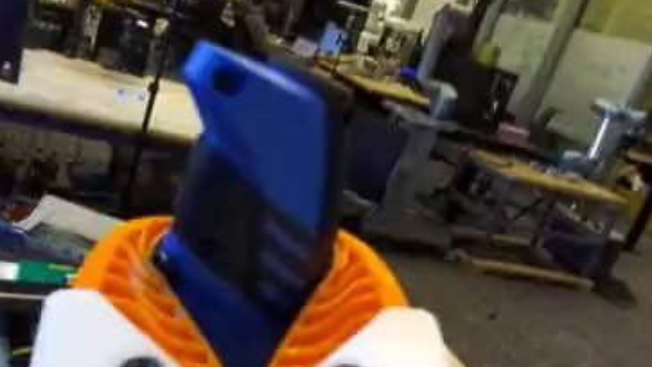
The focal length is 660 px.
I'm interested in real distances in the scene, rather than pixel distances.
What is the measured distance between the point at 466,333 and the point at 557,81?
362.7 cm

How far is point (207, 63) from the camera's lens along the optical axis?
0.552ft

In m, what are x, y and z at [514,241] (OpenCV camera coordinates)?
(1.399, 0.445, 5.191)

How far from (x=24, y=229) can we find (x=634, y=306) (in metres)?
4.92

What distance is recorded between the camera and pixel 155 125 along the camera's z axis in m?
2.36

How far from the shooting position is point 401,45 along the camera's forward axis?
5708mm

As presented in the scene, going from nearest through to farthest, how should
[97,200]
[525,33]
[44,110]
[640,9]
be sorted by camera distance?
1. [44,110]
2. [97,200]
3. [640,9]
4. [525,33]

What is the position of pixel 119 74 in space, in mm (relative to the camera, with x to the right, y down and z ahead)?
(-943, -499, 2921)

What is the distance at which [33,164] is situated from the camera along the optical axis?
9.034 feet

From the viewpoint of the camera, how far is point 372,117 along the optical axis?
13.013ft

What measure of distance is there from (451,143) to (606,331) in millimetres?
1595

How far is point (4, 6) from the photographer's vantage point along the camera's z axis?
1441mm

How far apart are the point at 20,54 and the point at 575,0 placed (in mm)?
5870

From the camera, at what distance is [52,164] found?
2.83 m

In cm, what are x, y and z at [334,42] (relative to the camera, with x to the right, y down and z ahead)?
(6.5, -129.2, 613.4)

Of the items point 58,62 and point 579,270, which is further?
point 579,270

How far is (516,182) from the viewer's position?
15.116 feet

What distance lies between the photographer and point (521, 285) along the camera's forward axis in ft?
15.62

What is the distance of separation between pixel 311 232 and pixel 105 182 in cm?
289.5

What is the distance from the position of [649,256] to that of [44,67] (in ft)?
20.63

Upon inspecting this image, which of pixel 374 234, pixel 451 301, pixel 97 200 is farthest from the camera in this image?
pixel 374 234

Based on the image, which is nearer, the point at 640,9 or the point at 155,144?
the point at 155,144

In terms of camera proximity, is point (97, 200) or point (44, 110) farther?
point (97, 200)
